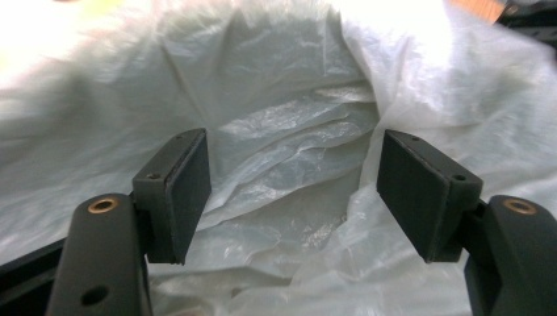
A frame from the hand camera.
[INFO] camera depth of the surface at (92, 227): 6.4 cm.
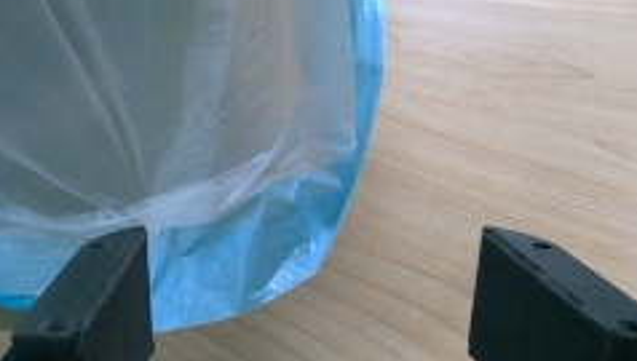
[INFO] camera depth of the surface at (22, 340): 6.3 cm.
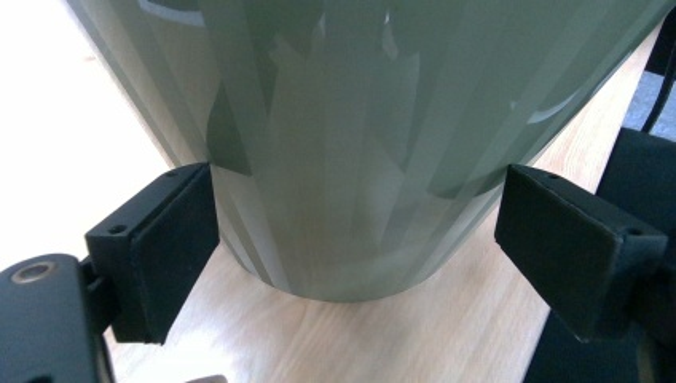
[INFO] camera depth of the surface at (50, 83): 27.2 cm.
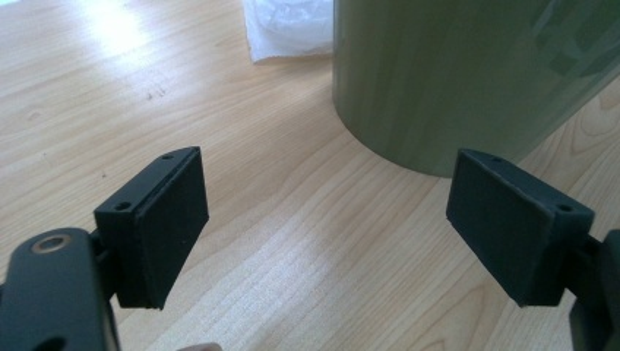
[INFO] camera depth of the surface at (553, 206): 6.9 cm.
